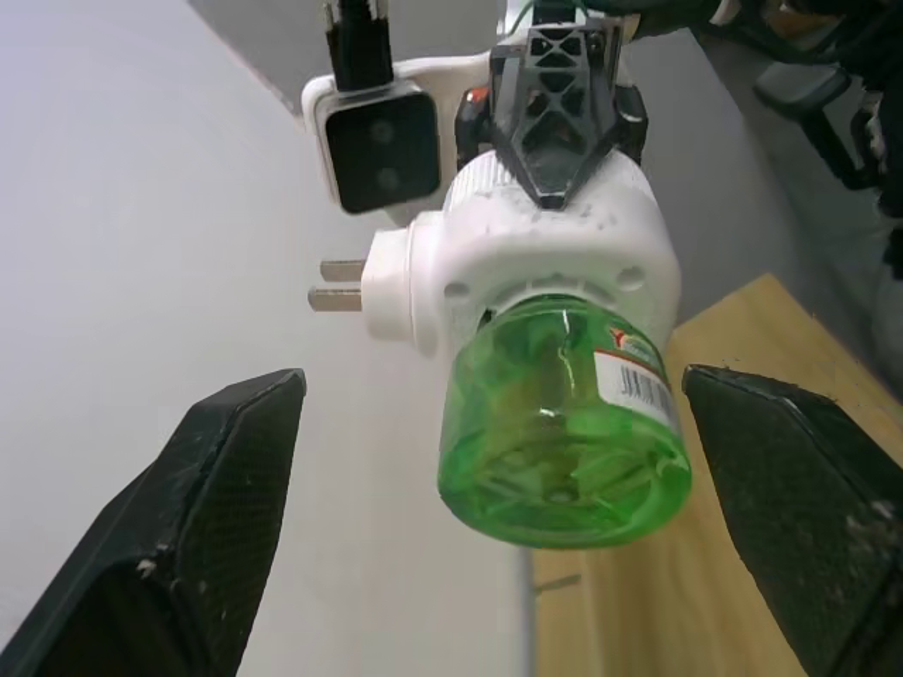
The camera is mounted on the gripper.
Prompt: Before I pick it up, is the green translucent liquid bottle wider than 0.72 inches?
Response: yes

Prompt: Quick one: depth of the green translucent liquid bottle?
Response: 3.4 inches

